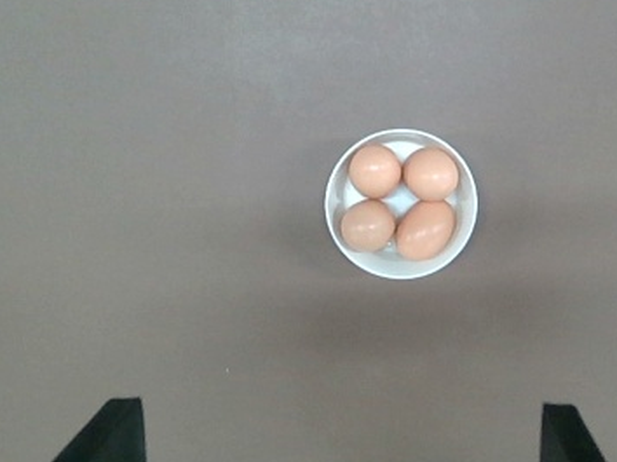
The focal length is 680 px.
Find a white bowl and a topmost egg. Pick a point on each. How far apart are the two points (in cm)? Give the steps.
White bowl: at (386, 264), depth ≈ 54.4 cm
Topmost egg: at (375, 168), depth ≈ 52.2 cm
Offset in the image plane ≈ 7.7 cm
Depth offset = 54.4 - 52.2 = 2.2 cm
Straight-line distance = √(offset in the image plane² + depth offset²) = √(7.7² + 2.2²) = 8.0 cm
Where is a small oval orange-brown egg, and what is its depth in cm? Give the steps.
Position in the image: (426, 229)
Opposite edges: (425, 201), (425, 258)
Apparent size = 258 - 201 = 57 px
True size ≈ 4.6 cm
Depth = focal length × true size / apparent size = 680 × 4.6 / 57 = 54.9 cm
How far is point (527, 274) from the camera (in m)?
0.59
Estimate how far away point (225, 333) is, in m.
0.59
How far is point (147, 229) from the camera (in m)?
0.58
